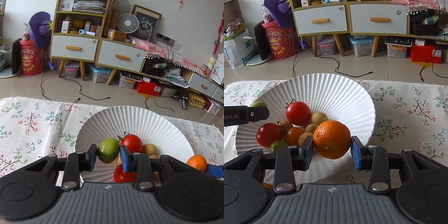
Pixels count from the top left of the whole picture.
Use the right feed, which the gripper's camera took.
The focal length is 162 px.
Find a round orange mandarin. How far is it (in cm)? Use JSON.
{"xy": [332, 139], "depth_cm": 12.8}
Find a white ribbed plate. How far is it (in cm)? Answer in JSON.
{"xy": [344, 93], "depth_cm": 26.4}
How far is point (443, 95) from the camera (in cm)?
26.7
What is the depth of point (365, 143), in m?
0.170
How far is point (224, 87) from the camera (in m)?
1.174
